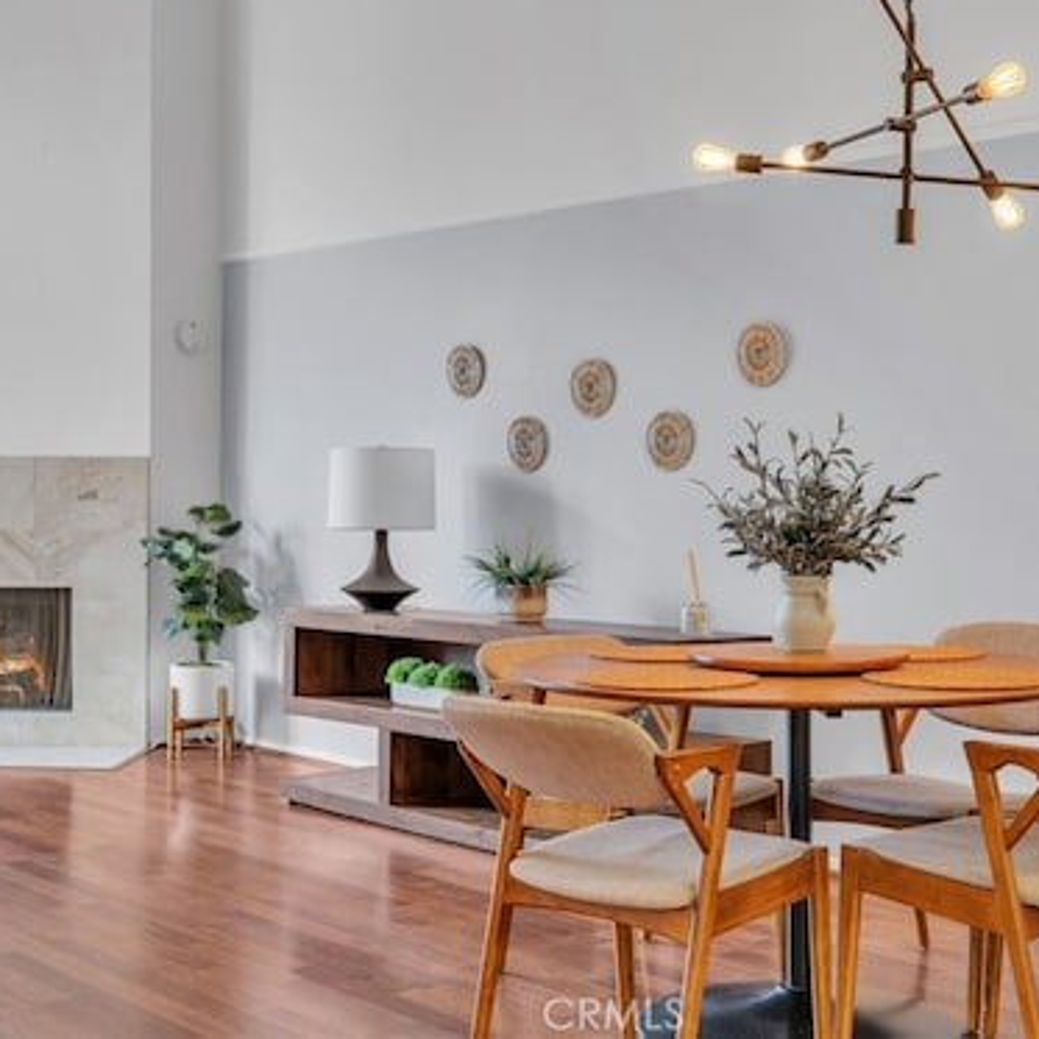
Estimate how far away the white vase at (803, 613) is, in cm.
333.8
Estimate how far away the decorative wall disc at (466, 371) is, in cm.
615.4
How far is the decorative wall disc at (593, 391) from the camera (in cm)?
565.6
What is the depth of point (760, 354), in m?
5.086
